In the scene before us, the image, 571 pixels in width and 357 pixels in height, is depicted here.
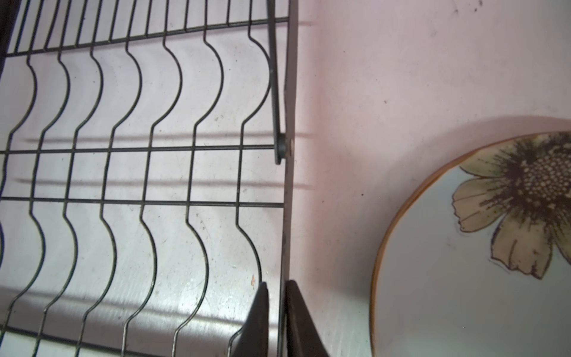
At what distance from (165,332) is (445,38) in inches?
10.86

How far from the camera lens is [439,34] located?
147 mm

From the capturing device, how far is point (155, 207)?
0.15 metres

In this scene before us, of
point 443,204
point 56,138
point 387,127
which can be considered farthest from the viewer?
point 56,138

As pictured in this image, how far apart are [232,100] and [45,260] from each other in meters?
0.19

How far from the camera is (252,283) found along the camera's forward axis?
137mm

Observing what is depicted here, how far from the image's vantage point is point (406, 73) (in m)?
0.15

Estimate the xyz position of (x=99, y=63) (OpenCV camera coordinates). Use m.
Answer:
(-0.147, -0.091, 0.169)

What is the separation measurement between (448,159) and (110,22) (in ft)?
0.93

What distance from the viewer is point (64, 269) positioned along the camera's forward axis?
0.15 m

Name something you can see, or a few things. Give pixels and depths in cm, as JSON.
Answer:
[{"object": "pale green flowered plate", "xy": [463, 262], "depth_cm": 11.9}]

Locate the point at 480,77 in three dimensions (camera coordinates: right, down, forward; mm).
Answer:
(143, -65, 138)

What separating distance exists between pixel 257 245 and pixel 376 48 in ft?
0.54

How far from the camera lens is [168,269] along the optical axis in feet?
0.46

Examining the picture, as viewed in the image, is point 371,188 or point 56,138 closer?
point 371,188

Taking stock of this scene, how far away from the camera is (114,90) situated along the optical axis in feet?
0.53

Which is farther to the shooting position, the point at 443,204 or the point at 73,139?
the point at 73,139

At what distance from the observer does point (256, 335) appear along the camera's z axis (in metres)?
0.06
